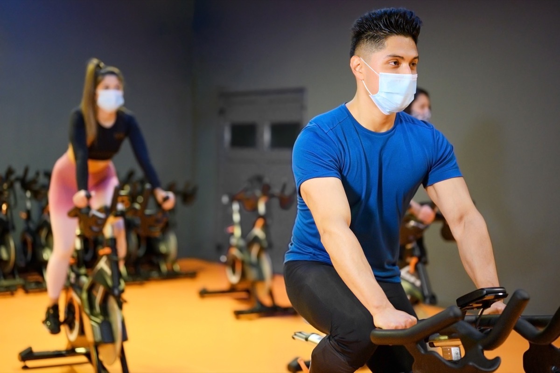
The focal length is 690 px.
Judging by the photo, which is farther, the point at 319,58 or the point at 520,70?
the point at 319,58

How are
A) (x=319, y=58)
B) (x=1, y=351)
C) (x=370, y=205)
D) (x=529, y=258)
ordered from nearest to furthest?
(x=370, y=205)
(x=1, y=351)
(x=529, y=258)
(x=319, y=58)

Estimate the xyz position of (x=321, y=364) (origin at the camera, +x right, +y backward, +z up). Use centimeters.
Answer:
(13, -214, -56)

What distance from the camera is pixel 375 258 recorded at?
233 centimetres

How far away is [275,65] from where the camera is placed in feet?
23.0

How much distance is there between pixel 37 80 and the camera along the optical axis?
6.55m

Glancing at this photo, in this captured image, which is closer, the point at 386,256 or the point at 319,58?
the point at 386,256

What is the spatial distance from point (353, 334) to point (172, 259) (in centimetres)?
495

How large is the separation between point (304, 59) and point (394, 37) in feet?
15.1

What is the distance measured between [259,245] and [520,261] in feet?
6.41

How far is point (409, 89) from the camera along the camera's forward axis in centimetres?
228

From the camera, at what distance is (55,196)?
13.1ft

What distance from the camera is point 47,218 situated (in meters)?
6.24

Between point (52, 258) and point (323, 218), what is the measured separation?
2.35m

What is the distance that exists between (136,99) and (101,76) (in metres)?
3.10

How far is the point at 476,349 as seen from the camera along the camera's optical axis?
1.60 metres

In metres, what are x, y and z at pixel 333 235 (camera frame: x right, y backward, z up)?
(0.16, -1.98, -0.14)

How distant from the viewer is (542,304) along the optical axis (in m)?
4.92

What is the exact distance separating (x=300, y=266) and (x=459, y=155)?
11.4ft

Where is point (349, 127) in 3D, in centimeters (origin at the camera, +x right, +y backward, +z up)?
(23, -228, 20)

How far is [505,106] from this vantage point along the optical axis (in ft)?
16.9

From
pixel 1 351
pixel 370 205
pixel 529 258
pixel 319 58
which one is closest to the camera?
pixel 370 205

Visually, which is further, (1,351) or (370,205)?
(1,351)
